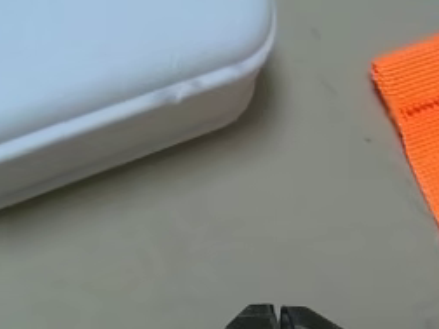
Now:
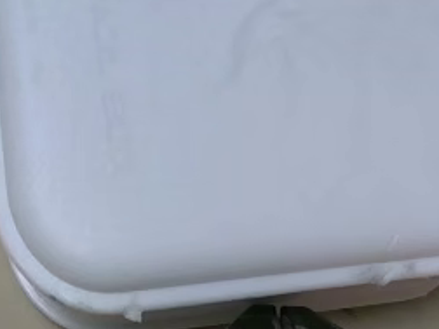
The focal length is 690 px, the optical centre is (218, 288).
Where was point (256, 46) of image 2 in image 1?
out of view
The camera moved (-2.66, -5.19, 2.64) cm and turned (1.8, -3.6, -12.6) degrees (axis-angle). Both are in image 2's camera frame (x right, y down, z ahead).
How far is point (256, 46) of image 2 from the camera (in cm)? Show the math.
Same point in image 1: out of view, so can't triangulate
Estimated depth ≈ 10.3 cm
